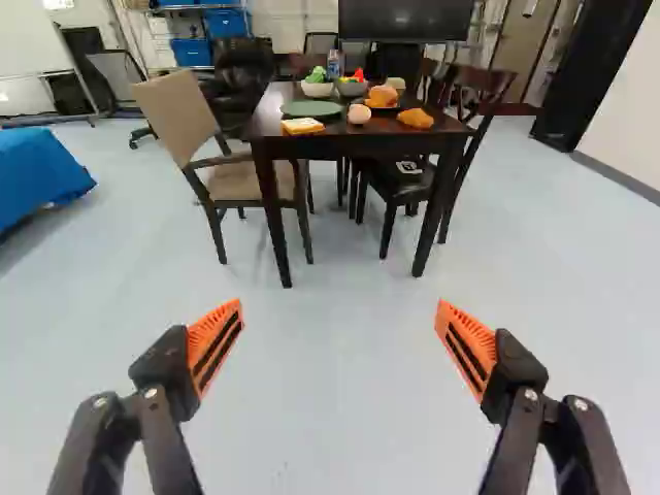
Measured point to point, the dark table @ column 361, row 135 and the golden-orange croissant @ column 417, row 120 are 0.21 metres apart.
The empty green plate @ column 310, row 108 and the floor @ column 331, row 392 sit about 1.09 metres from each other.
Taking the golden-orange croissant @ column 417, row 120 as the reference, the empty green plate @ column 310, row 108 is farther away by 0.14 metres.
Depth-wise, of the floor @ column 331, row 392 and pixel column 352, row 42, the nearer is the floor @ column 331, row 392.
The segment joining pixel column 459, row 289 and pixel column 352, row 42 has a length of 4.01 metres.
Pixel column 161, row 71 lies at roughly 3.28 metres from the camera.
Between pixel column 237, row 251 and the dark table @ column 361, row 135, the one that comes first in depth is the dark table @ column 361, row 135.
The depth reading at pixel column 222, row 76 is 2.95 metres.
